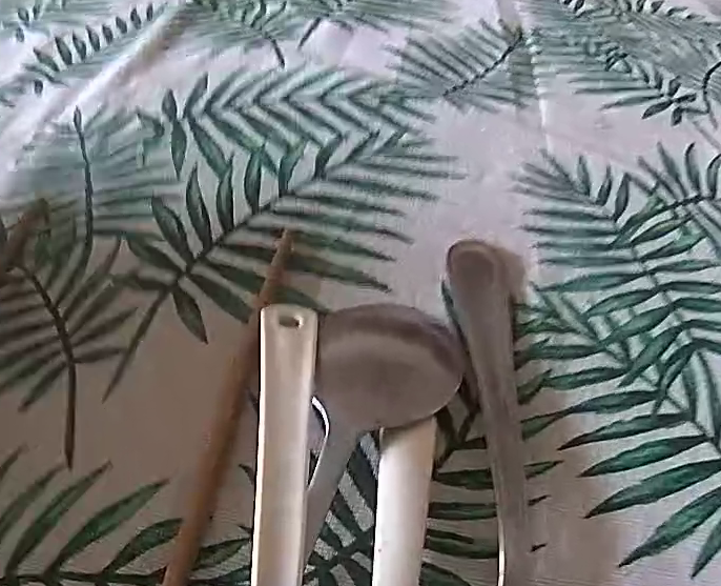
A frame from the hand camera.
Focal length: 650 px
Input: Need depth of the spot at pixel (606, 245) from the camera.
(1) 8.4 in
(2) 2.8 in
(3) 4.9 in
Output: 1
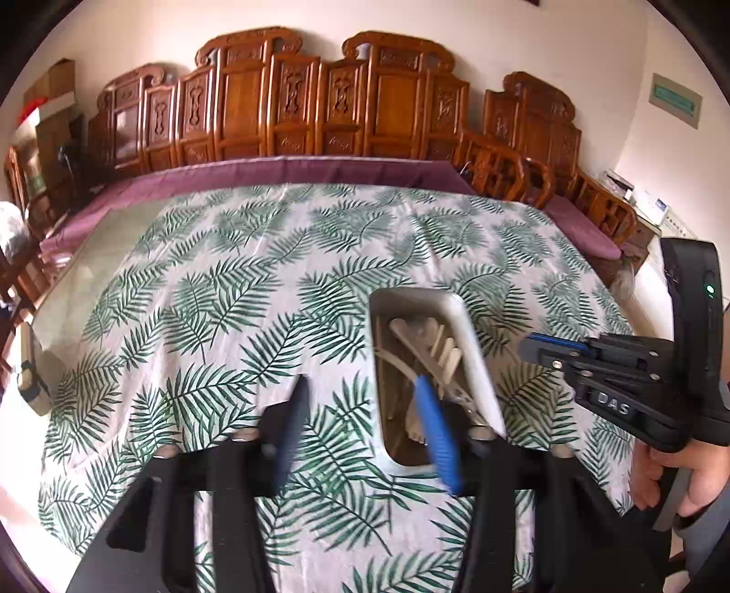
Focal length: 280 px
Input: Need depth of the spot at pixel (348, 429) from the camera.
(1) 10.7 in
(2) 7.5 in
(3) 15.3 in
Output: 1
